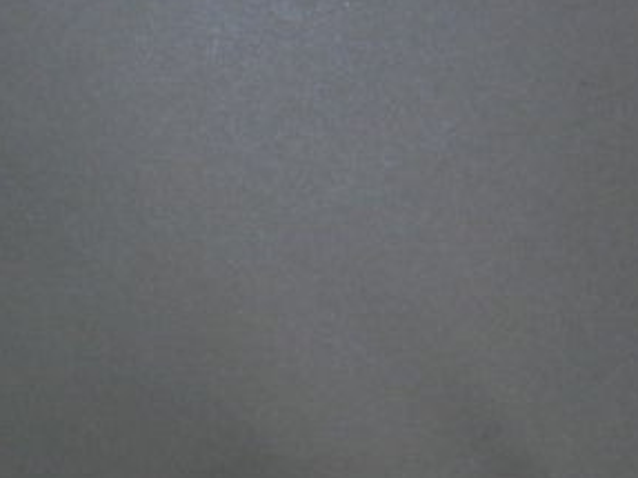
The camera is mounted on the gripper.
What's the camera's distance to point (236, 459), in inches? 8.6 in
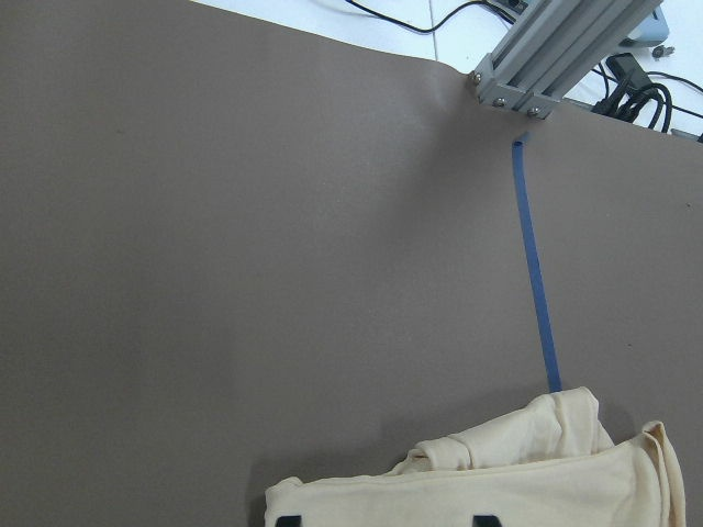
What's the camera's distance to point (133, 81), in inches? 12.1 in
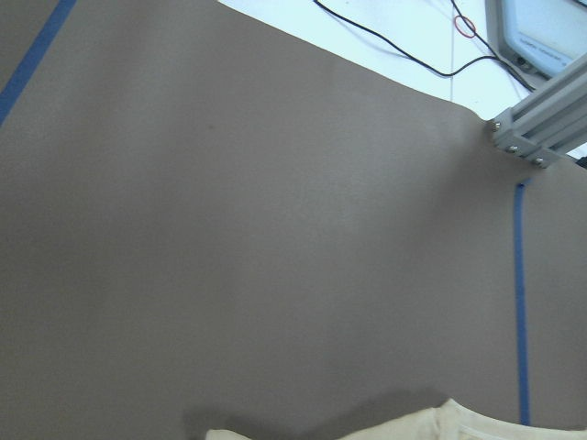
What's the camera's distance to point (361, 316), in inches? 11.5 in
